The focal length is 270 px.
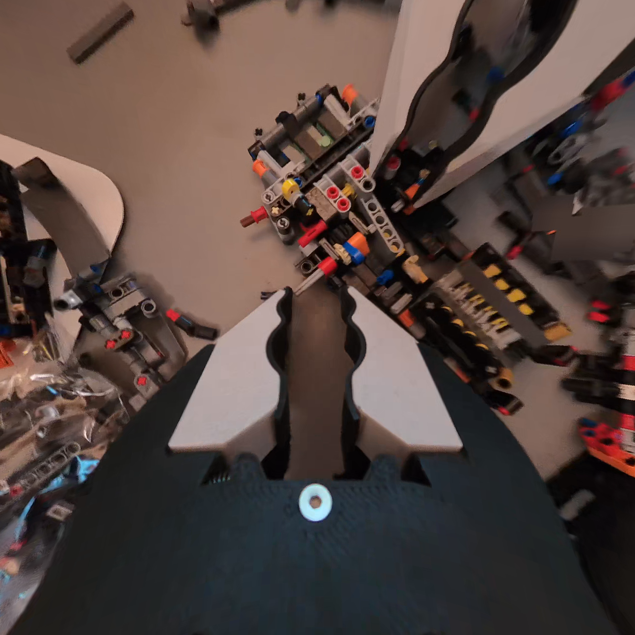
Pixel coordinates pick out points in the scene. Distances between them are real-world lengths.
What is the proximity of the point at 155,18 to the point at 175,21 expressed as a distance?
1.3cm

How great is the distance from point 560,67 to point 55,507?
0.881 feet

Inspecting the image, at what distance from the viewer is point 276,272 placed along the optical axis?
166 mm

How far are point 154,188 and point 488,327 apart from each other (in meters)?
0.206

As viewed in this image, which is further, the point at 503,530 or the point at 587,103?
the point at 587,103

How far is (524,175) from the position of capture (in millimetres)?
155

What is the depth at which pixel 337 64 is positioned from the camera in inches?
6.74

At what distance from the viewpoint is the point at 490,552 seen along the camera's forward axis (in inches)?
1.70

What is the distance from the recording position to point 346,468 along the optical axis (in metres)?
0.161

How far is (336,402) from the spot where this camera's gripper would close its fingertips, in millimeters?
69

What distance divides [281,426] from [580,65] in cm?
14.5

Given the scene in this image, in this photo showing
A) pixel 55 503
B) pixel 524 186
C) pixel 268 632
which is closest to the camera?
pixel 268 632

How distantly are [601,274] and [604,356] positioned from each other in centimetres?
4.9

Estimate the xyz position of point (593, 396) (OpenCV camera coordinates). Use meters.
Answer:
(0.161, 0.046, 0.156)

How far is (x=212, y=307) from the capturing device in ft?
0.540

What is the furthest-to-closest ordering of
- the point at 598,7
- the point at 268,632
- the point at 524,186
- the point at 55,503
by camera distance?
1. the point at 524,186
2. the point at 55,503
3. the point at 598,7
4. the point at 268,632

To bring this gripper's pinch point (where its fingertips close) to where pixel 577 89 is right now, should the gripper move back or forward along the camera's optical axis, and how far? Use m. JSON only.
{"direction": "back", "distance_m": 0.063}

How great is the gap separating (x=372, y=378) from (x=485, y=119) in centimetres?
10.9

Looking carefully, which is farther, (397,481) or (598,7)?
(598,7)

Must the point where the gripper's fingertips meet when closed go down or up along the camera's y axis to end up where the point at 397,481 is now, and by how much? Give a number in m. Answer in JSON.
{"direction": "down", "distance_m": 0.049}

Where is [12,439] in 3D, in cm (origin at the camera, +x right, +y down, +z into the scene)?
(-14.9, 5.9, 13.0)

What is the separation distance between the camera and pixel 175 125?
169 millimetres

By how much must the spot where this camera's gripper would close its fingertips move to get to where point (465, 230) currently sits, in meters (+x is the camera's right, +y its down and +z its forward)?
(0.093, -0.039, 0.015)

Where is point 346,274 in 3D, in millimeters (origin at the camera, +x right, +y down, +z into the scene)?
(16, -24, 151)

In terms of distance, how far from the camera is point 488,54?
0.170 metres

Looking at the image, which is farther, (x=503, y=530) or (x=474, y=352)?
(x=474, y=352)

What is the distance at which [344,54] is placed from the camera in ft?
0.563
